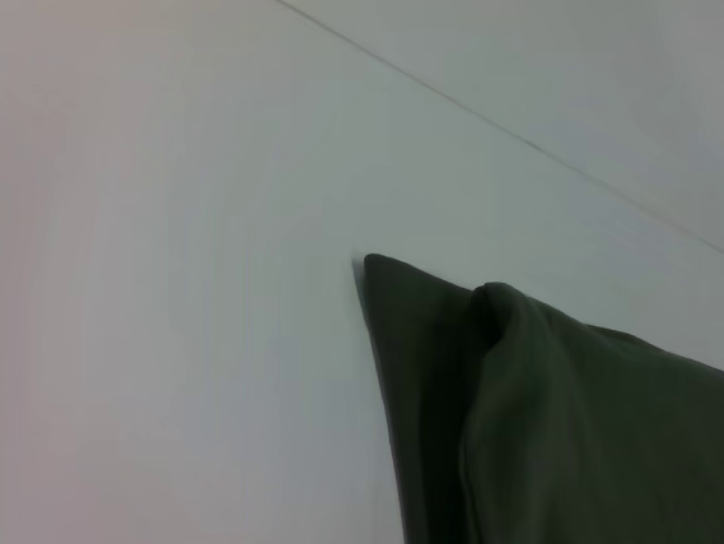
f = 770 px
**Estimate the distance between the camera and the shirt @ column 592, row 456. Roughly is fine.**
28 centimetres

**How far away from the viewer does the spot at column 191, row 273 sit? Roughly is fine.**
22 centimetres

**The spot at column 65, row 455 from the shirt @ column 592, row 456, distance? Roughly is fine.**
19 centimetres

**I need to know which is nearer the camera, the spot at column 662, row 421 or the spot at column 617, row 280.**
the spot at column 662, row 421

